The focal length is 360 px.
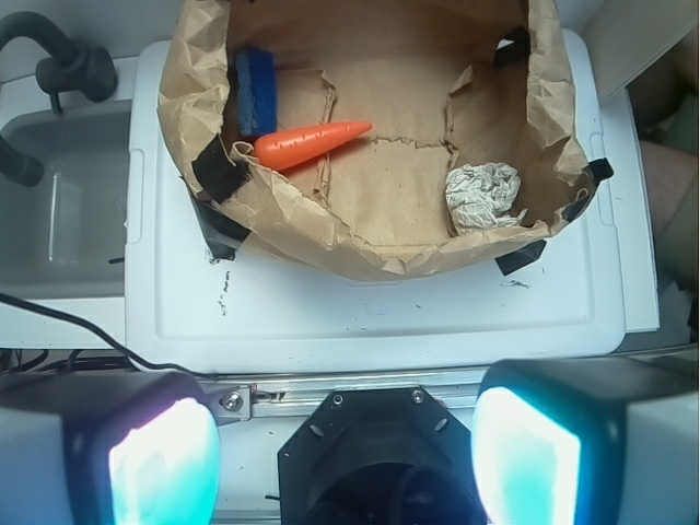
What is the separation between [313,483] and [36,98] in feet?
1.457

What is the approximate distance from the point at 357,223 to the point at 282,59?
6.10 inches

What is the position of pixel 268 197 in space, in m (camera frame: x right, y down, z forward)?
(-0.031, -0.035, 0.176)

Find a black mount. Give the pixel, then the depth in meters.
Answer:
[382, 459], 0.205 meters

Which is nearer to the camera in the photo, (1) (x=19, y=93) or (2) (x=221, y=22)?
(2) (x=221, y=22)

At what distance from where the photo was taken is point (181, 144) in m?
0.191

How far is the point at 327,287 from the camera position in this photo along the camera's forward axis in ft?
0.967

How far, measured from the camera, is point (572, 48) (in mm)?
305

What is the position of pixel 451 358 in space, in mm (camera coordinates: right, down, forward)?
(95, 72, 287)

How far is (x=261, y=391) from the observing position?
28.7cm

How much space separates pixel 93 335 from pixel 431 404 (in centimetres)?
29.1

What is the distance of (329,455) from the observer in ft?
0.811

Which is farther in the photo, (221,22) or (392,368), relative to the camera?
(392,368)

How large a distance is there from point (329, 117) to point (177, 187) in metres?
0.143

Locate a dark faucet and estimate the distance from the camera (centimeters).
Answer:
(67, 65), 29.3 centimeters

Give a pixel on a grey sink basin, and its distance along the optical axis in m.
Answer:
(60,208), 0.385 m

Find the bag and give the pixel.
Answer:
(329,234)

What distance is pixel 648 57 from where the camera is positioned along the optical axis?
0.790ft

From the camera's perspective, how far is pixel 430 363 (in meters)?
0.287

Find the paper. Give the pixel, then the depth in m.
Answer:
(481, 197), 0.252 m

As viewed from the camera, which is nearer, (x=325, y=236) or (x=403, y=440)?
(x=325, y=236)

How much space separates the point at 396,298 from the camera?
0.962 feet
